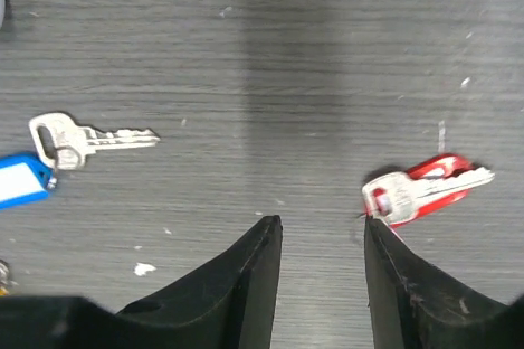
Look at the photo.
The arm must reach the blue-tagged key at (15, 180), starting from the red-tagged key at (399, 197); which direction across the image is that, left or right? left
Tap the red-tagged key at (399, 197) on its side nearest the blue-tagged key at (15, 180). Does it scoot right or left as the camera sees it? right
